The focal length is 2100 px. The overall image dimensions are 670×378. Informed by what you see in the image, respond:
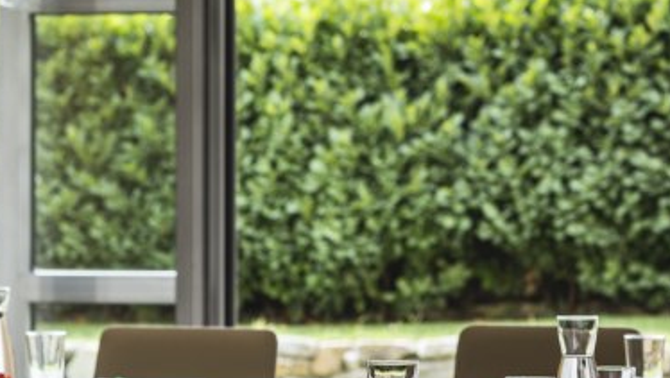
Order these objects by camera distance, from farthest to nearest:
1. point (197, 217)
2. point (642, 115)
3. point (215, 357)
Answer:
point (642, 115) → point (197, 217) → point (215, 357)

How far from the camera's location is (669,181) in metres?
11.7

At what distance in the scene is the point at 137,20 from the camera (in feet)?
21.0

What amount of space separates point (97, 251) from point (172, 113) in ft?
1.60

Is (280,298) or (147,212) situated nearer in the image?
(147,212)

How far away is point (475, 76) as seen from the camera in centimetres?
1174

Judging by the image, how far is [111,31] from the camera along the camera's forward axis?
640cm

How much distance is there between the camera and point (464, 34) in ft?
38.2

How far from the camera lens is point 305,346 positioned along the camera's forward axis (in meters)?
11.7

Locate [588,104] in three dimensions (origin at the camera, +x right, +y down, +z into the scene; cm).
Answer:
(142, -47, 1173)

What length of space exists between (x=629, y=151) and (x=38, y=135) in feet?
19.0

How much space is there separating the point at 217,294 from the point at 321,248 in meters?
5.61

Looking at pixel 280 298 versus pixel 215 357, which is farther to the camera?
pixel 280 298

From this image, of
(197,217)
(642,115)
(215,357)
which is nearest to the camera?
(215,357)

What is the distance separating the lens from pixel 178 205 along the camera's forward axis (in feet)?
20.8

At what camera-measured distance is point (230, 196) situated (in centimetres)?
640

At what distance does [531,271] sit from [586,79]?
1194mm

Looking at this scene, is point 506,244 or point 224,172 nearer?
point 224,172

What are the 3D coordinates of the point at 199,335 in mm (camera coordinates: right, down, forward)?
(-337, 366, 5256)

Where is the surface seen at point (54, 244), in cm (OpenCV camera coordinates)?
(-86, 17, 649)

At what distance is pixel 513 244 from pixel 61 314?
574cm

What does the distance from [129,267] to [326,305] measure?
5.67m

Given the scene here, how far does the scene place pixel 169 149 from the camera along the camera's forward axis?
6366 millimetres
